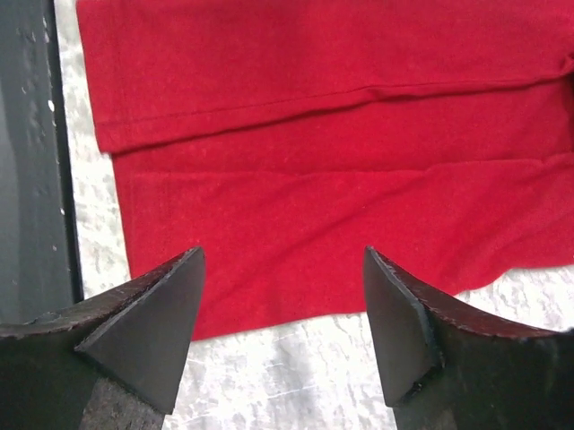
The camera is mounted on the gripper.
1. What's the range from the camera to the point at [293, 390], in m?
0.267 m.
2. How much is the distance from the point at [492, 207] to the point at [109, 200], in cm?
29.8 cm.
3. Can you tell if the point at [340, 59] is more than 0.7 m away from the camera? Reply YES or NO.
NO.
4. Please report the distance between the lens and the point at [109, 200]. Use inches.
10.3 in.
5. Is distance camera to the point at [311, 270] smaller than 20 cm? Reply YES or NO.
NO.
